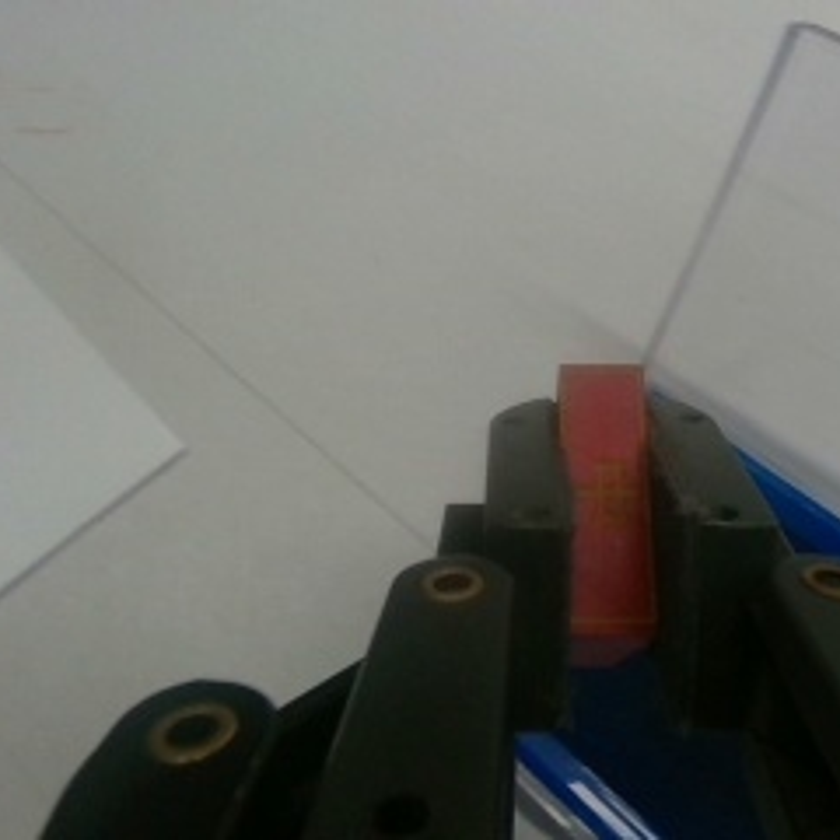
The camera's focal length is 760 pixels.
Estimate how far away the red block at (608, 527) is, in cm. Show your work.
Real size ≈ 3.9 cm
Endpoints: (600, 367), (615, 664)
Size in pixels = √((615 - 600)² + (664 - 367)²) = 297 px
Distance = focal length × real size / size in pixels = 760 × 3.9 / 297 = 10.0 cm
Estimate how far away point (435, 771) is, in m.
0.050
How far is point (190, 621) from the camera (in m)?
0.173
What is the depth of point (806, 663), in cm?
6.2
